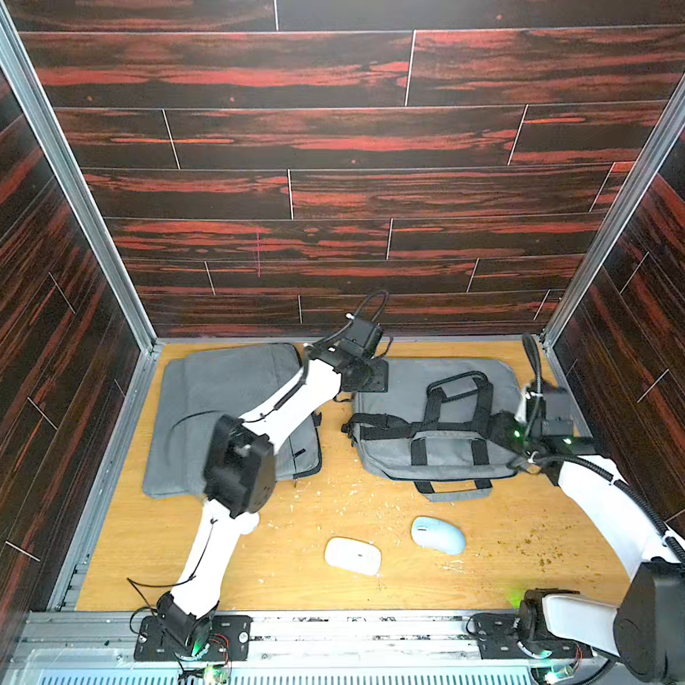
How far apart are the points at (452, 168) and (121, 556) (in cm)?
103.9
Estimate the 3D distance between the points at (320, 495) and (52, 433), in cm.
56.8
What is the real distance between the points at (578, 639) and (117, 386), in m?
1.096
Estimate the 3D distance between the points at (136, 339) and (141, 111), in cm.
61.6
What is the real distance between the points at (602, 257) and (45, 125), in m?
1.226
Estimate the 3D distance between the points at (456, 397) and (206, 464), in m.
0.643
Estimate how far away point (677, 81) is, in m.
0.762
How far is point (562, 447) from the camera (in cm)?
60.0
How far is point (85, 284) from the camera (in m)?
0.956
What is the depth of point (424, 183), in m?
0.887
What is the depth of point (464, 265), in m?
1.048
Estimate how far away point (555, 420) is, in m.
0.653
